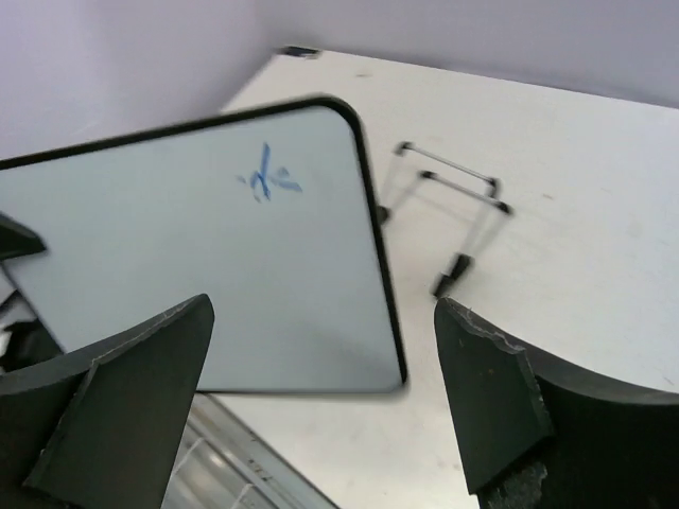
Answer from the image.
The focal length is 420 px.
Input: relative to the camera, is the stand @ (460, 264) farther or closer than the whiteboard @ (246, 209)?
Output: Farther
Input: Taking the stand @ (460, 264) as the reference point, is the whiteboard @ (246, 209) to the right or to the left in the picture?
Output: Left
